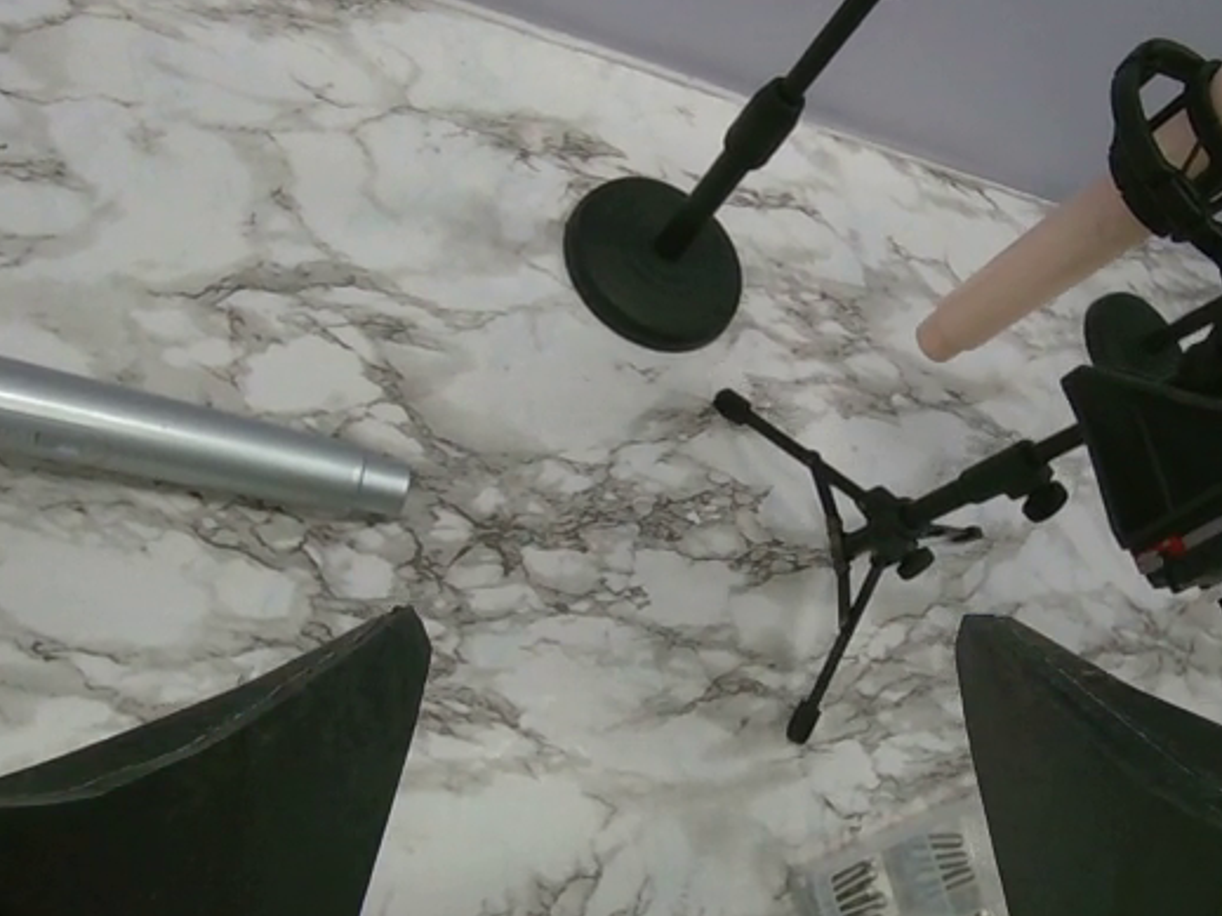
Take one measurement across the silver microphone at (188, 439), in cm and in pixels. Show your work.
Physical size ≈ 3.1 cm
Edge pixels: (179, 482), (196, 406)
Size in pixels = √((196 - 179)² + (482 - 406)²) = 78 px
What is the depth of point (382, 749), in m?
0.13
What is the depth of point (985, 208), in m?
0.73
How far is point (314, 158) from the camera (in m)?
0.46
